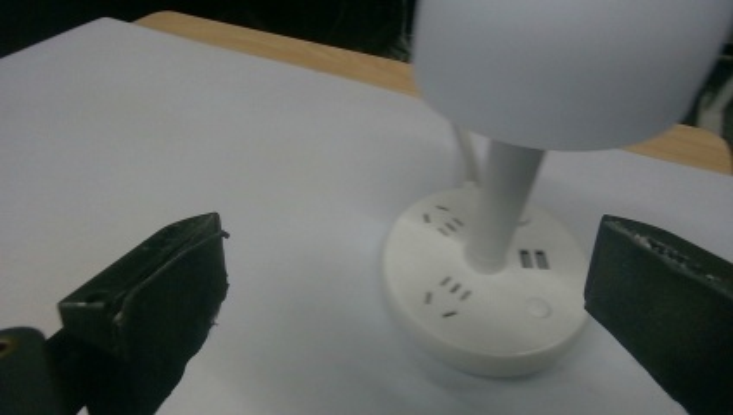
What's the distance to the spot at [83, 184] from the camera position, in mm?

Roughly 314mm

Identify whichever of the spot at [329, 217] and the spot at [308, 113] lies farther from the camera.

The spot at [308, 113]

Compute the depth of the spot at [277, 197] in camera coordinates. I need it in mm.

Roughly 294mm

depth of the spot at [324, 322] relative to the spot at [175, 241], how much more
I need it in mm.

Roughly 154mm

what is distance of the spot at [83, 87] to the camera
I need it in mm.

Roughly 425mm

